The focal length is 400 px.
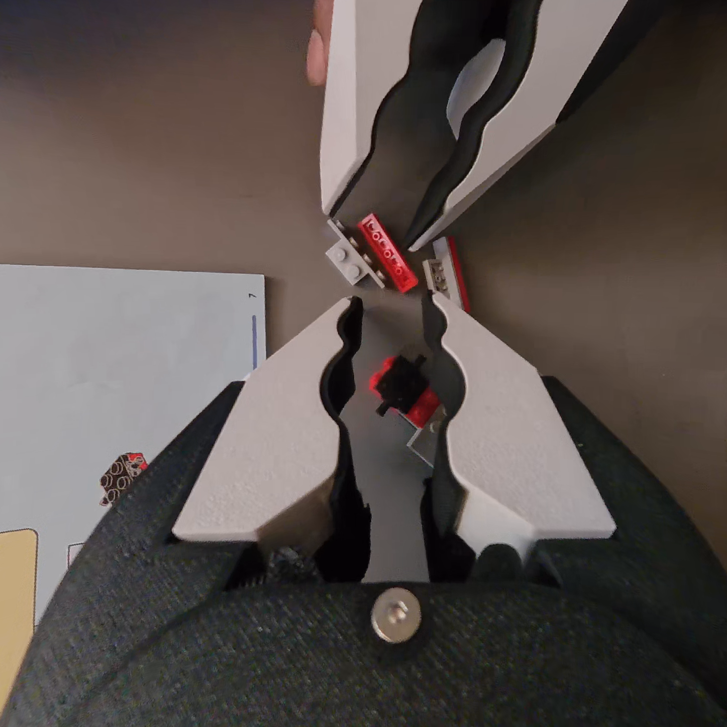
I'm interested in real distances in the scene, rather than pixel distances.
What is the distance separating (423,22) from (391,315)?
0.135m

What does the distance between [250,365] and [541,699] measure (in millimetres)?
122

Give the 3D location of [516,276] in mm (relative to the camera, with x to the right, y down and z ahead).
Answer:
(72, -41, 179)

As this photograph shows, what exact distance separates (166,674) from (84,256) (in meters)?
0.128

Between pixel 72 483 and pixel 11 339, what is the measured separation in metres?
0.046

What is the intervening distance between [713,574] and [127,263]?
164 millimetres

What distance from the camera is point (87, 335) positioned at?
0.133 meters

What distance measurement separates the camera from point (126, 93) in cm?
14.0

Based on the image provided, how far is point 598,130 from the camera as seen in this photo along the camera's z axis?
198 millimetres

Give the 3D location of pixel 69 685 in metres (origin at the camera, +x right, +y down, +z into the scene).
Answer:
(-0.034, 0.038, 0.053)

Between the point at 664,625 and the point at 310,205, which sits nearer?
the point at 664,625

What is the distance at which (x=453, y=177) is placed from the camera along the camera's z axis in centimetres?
13.6

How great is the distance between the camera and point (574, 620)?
0.049 meters

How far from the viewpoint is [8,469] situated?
0.127m

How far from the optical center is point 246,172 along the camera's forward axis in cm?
14.9

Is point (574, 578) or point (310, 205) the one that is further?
point (310, 205)

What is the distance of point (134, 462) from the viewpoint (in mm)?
135

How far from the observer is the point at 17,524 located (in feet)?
0.415

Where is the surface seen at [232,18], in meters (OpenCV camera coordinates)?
(-0.049, -0.131, 0.151)

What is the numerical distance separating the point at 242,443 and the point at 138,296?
84 mm
